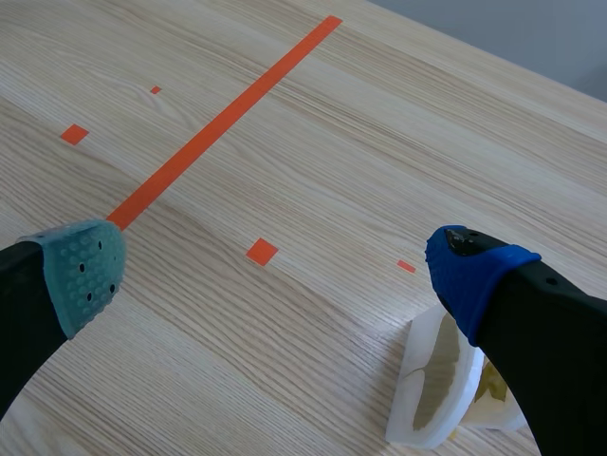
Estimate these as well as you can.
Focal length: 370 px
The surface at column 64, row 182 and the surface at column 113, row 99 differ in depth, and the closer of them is the surface at column 64, row 182.
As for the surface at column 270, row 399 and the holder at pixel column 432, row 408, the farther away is the surface at column 270, row 399.
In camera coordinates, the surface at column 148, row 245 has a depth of 30 cm.
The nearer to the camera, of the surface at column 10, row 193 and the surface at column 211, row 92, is the surface at column 10, row 193.
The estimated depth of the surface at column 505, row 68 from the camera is 46 cm.
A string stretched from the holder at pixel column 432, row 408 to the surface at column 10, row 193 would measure 36 cm.
